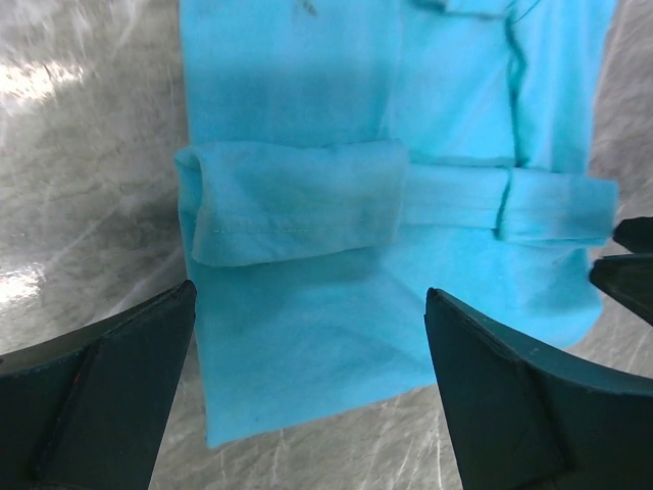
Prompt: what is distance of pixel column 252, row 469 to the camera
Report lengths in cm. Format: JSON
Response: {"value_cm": 21.5}

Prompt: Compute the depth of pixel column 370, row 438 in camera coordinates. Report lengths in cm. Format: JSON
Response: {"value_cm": 25.1}

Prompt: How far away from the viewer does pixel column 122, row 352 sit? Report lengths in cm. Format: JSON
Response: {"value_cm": 9.7}

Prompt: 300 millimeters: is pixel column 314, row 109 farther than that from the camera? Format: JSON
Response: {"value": false}

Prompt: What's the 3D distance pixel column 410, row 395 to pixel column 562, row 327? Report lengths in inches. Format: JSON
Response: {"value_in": 4.1}

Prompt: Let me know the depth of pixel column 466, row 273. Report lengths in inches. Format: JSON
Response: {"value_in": 9.1}

